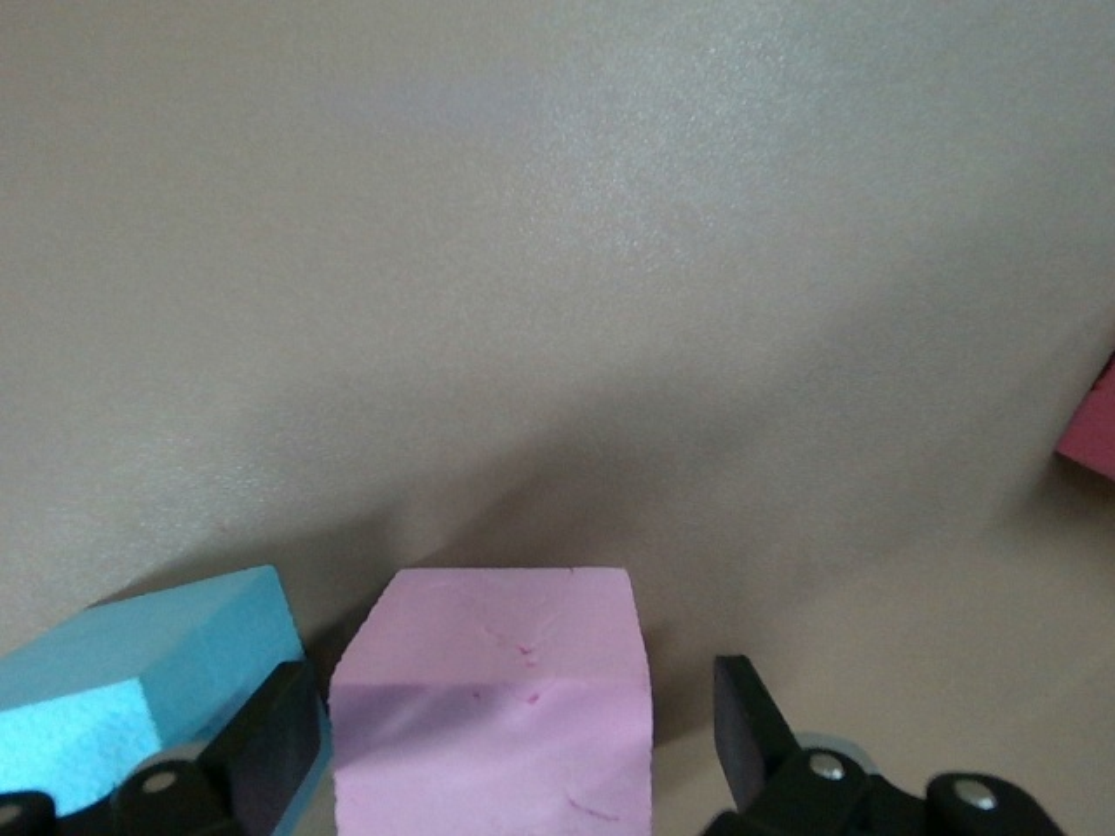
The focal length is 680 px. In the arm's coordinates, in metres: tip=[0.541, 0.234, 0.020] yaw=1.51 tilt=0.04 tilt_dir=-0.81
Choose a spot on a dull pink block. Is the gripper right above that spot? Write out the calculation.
Dull pink block: pixel (490, 692)
Going straight down, the gripper lands at: (517, 666)
Error right in the image ≈ -0.002 m
Error up in the image ≈ 0.013 m, after correcting for the viewing angle (in raw pixels, the point is below the landing spot)
Image right, in the arm's axes = (cos(yaw), sin(yaw)) = (cos(1.51), sin(1.51)) = (0.061, 0.998)
Image up, in the arm's axes = (-sin(yaw), cos(yaw)) = (-0.998, 0.061)
Move = error right * image right + error up * image up = -0.002 * (0.061, 0.998) + 0.013 * (-0.998, 0.061) = (-0.013, -0.001) m
Goal = tip + move = (0.541, 0.234) + (-0.013, -0.001) = (0.528, 0.233) m
Length of the move = sqrt((-0.013)^2 + (-0.001)^2) = 0.013 m
Lined up (within 0.02 m)? 0.013 < 0.02, so yes
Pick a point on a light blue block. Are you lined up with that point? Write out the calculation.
Light blue block: pixel (145, 674)
Going straight down, the gripper lands at: (517, 666)
Error right in the image ≈ -0.069 m
Error up in the image ≈ 0.016 m
Image right, in the arm's axes = (cos(yaw), sin(yaw)) = (cos(1.51), sin(1.51)) = (0.061, 0.998)
Image up, in the arm's axes = (-sin(yaw), cos(yaw)) = (-0.998, 0.061)
Move = error right * image right + error up * image up = -0.069 * (0.061, 0.998) + 0.016 * (-0.998, 0.061) = (-0.020, -0.068) m
Goal = tip + move = (0.541, 0.234) + (-0.020, -0.068) = (0.521, 0.166) m
Length of the move = sqrt((-0.020)^2 + (-0.068)^2) = 0.071 m
Lined up (within 0.02 m)? 0.071 >= 0.02, so no
